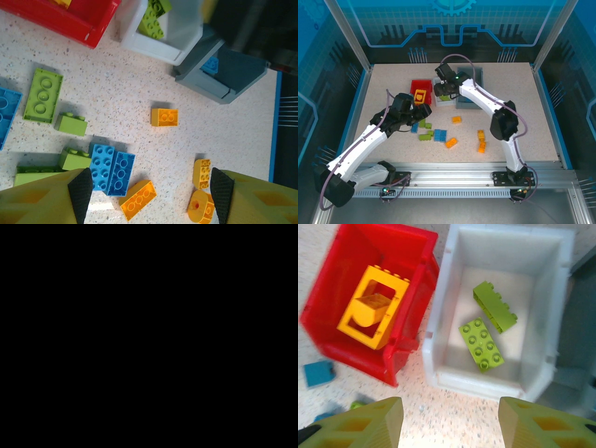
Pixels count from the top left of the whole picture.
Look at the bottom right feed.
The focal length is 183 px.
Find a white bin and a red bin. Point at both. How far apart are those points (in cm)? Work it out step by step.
White bin: at (438, 340), depth ≈ 19.3 cm
Red bin: at (407, 348), depth ≈ 21.7 cm
Gap in the image plane ≈ 3.9 cm
Depth gap = 21.7 - 19.3 = 2.4 cm
Straight-line distance = √(gap in the image plane² + depth gap²) = √(3.9² + 2.4²) = 4.6 cm
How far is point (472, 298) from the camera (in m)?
0.25
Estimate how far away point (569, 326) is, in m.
0.19
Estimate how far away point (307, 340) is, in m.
0.29
